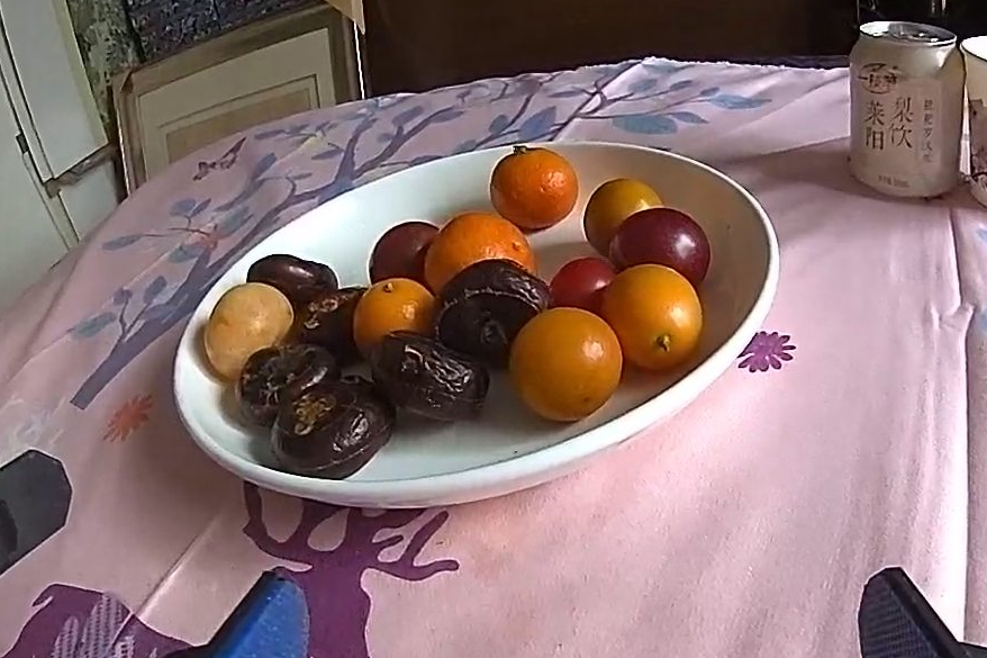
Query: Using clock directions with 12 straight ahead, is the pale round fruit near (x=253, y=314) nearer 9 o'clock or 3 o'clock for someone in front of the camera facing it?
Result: 3 o'clock
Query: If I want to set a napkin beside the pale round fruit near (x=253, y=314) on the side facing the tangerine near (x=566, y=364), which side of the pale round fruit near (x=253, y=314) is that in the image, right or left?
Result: right
